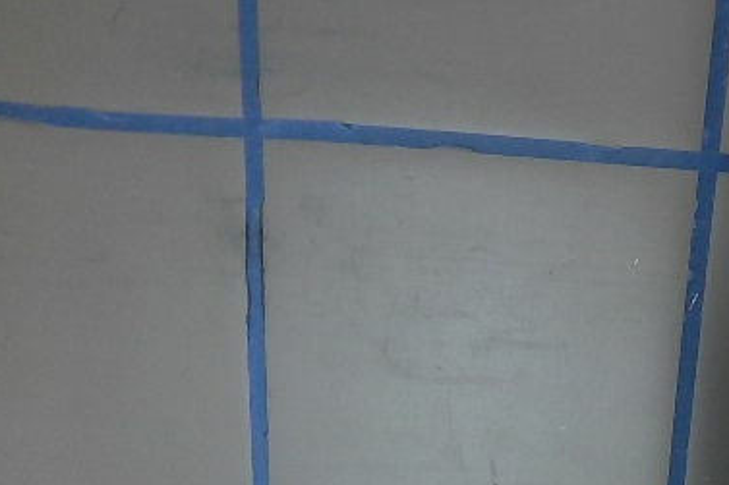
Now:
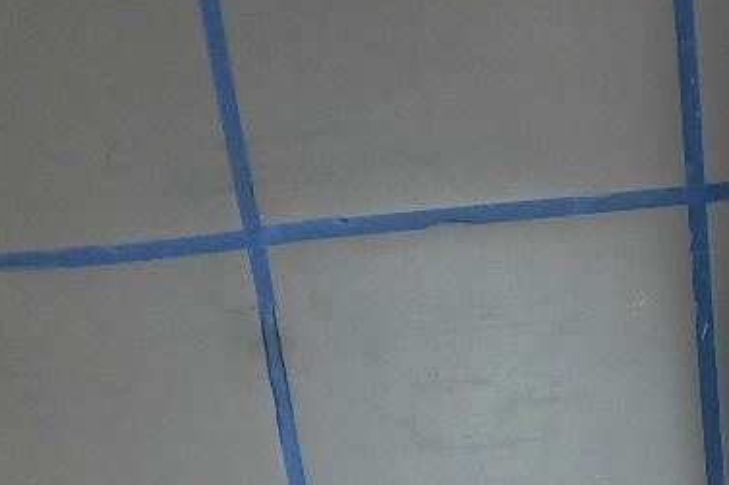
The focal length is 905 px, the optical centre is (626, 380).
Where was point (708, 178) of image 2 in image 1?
[723, 148]
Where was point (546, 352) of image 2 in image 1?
[532, 295]
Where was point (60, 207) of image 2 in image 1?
[56, 62]
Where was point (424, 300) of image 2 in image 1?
[417, 222]
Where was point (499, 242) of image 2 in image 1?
[503, 176]
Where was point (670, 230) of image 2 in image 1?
[676, 194]
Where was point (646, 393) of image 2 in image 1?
[625, 353]
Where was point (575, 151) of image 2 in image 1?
[594, 96]
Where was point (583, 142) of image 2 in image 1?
[604, 88]
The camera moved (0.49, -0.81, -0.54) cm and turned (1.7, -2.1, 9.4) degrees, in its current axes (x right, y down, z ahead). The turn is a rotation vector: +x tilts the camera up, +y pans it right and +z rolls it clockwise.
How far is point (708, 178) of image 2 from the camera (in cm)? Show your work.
In image 1: (723, 148)
Lens distortion: small
Without the rotation = (723, 148) rotated by (-1.7, 2.1, -9.4) degrees = (719, 160)
Disparity in y = 160 - 178 = -18 px
Pixels from centre = 160 - 380 = -220 px
Depth = (focal length * move down - pixels from centre * move ahead) / disparity = (905 * (-0.81) - (-220) * (-0.54)) / (-18) = (-733.05 - 118.8) / (-18) = -851.85 / (-18) = 47.3 cm
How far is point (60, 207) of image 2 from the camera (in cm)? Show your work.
In image 1: (56, 62)
Lens distortion: small
Without the rotation = (56, 62) rotated by (-1.7, 2.1, -9.4) degrees = (65, 190)
Disparity in y = 190 - 207 = -17 px
Pixels from centre = 190 - 380 = -190 px
Depth = (focal length * move down - pixels from centre * move ahead) / disparity = (905 * (-0.81) - (-190) * (-0.54)) / (-17) = (-733.05 - 102.6) / (-17) = -835.65 / (-17) = 49.2 cm
